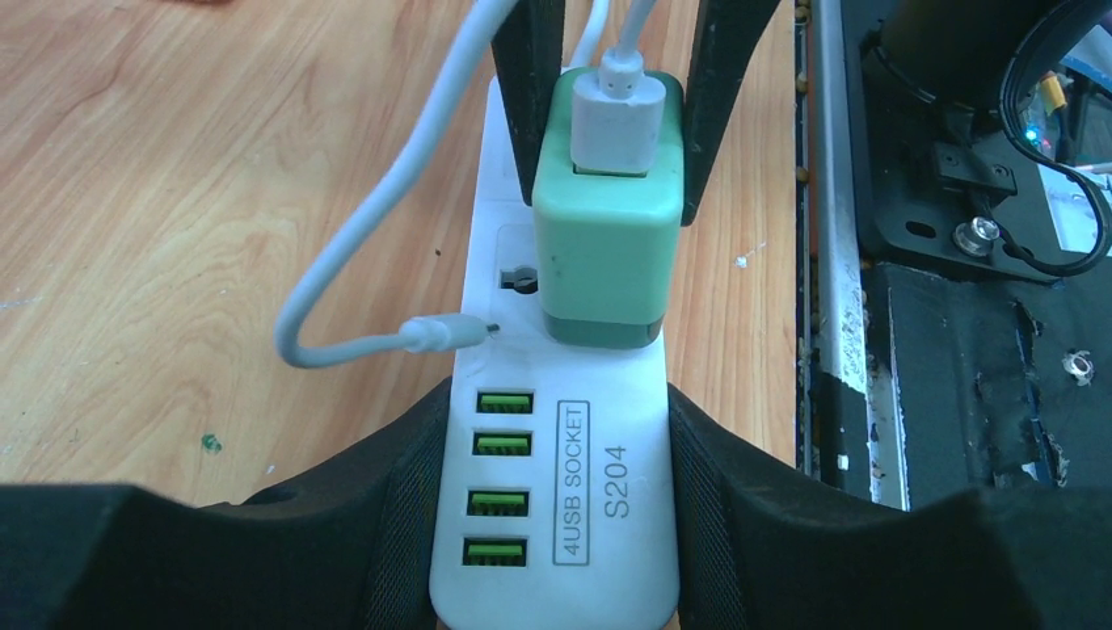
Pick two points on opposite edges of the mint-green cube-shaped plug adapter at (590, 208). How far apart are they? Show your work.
Physical span ≈ 2.4 cm
Opposite edges: (534, 205), (681, 213)
Span in pixels = √((681 − 534)² + (213 − 205)²) = 147 px
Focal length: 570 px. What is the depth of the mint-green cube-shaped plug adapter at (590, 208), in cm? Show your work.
Depth = focal length × physical span ÷ span in pixels = 570 × 2.4 ÷ 147 = 9.3 cm
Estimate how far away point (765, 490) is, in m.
0.079
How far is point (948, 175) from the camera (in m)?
0.205
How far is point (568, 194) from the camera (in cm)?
9.3
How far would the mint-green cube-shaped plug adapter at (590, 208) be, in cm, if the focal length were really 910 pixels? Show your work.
Depth = focal length × physical span ÷ span in pixels = 910 × 2.4 ÷ 147 = 14.9 cm
